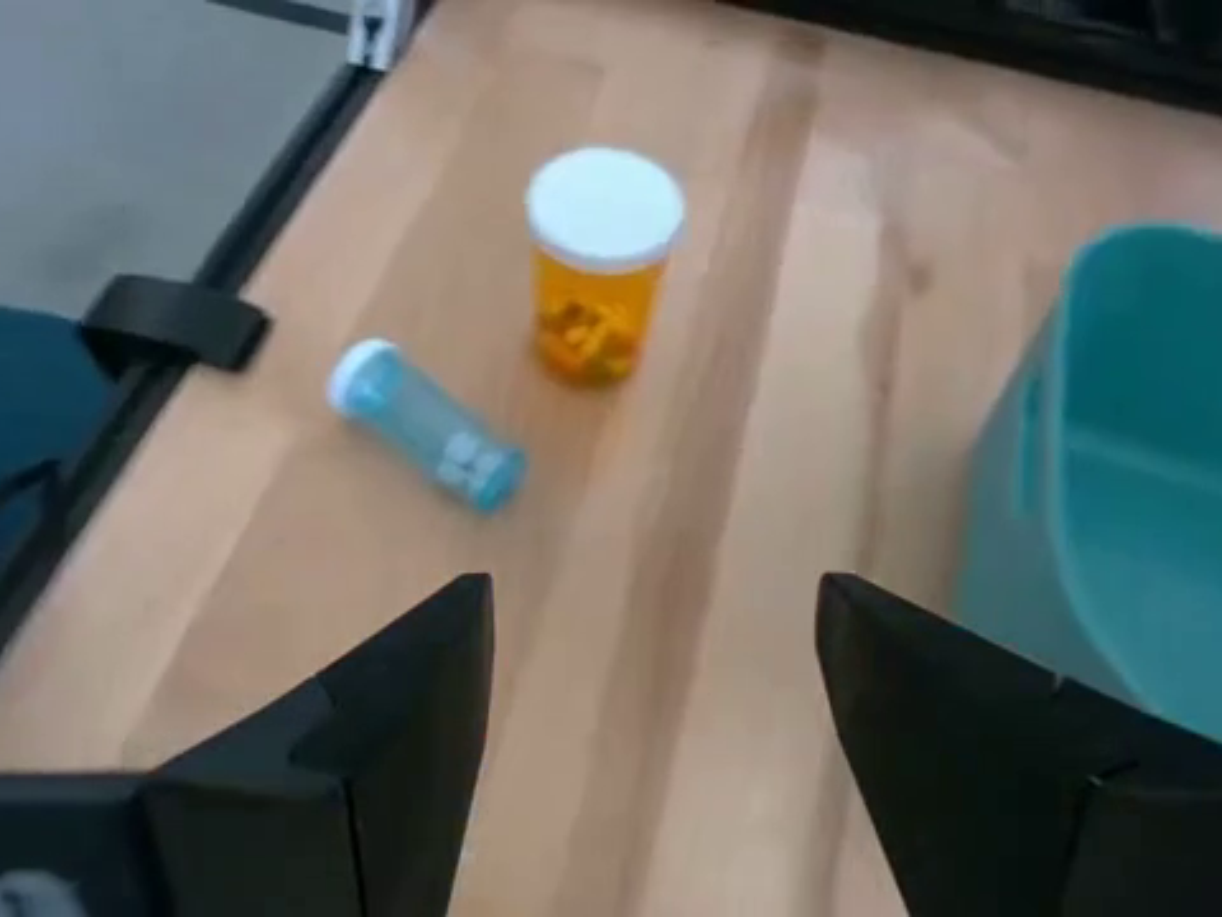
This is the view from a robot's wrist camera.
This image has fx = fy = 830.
If you stood facing the lens, would the bottle at <385, 396> be on your right compared to the white cap at <602, 194>? Answer: yes
Putting the white cap at <602, 194> into the spot the bottle at <385, 396> currently occupies means moving it which way in the image, right or left? Answer: left
